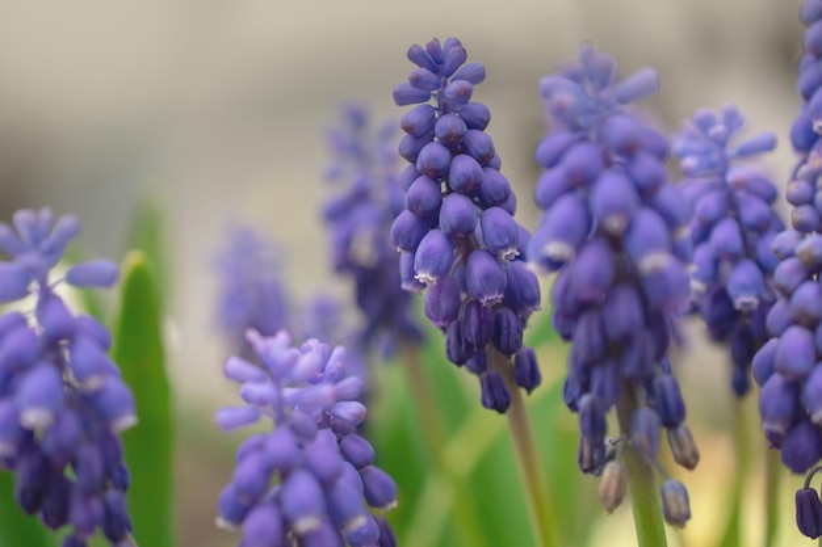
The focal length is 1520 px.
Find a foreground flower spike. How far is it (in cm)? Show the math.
Position in the image: (615, 265)
Edge pixels: (587, 45), (670, 521)
Size in the image = √((670 − 587)² + (521 − 45)²) = 483 px
Physical size ≈ 4.7 cm
Distance = focal length × physical size / size in the image = 1520 × 4.7 / 483 = 14.8 cm
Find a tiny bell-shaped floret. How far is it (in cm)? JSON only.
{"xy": [302, 501], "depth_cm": 14.4}
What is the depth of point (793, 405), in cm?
16.4
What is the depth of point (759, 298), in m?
0.185
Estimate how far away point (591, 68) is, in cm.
15.1
